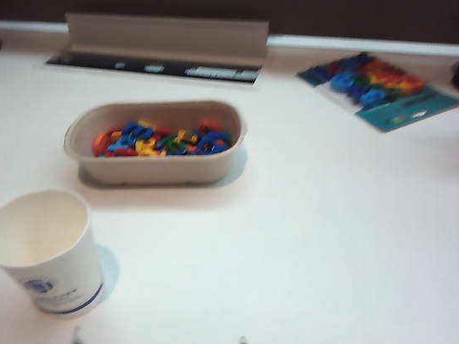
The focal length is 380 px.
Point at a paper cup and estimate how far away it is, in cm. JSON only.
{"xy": [37, 236], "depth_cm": 30.4}
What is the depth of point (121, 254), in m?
0.344
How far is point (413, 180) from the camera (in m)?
0.385
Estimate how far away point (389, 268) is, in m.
0.312
